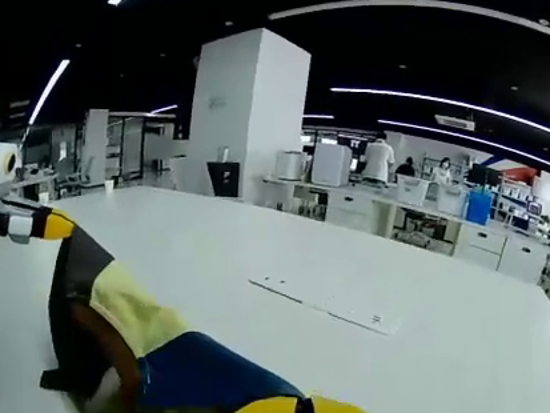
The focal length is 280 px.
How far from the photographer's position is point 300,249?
754 millimetres

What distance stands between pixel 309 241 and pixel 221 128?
2.584 m

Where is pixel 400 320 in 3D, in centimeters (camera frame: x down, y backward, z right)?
(19.4, -42.8, 22.0)

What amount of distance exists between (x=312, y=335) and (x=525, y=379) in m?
0.368

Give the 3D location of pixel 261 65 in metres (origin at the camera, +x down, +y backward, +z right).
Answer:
(-1.570, -2.837, -0.172)

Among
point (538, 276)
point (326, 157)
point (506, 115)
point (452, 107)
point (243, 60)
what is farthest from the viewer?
point (452, 107)

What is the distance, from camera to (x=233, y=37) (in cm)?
291.8

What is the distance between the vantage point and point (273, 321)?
40.6 centimetres

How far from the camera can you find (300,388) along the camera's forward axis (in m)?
0.270

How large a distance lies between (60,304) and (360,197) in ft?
7.654

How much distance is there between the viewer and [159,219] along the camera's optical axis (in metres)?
0.980

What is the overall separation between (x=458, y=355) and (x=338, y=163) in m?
2.246

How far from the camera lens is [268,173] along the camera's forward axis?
3213 mm

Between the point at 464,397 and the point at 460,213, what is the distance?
2157 millimetres

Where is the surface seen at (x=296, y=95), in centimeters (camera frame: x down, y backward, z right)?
(-143.4, -339.0, 24.1)

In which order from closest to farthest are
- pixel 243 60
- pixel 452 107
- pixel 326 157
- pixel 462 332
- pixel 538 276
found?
pixel 462 332 < pixel 538 276 < pixel 326 157 < pixel 243 60 < pixel 452 107

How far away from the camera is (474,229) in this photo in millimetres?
1747

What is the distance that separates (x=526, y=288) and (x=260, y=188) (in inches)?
109.39

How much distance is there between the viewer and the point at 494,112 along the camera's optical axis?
11.710 ft

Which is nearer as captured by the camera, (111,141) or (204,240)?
(204,240)

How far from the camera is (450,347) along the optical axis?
1.133 ft

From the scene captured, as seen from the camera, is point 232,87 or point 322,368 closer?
point 322,368

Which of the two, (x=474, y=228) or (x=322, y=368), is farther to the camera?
(x=474, y=228)
